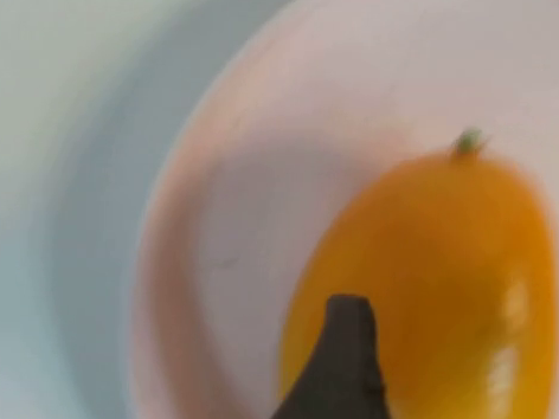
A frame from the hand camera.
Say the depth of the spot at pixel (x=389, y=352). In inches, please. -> 5.7in.
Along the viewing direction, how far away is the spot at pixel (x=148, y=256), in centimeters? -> 18.0cm.
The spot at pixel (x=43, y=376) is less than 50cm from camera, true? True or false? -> True.
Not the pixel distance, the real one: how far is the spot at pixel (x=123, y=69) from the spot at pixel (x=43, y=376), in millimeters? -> 90mm.
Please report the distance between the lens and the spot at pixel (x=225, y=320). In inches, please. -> 7.8in.
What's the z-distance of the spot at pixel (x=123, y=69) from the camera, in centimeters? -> 18.9cm.
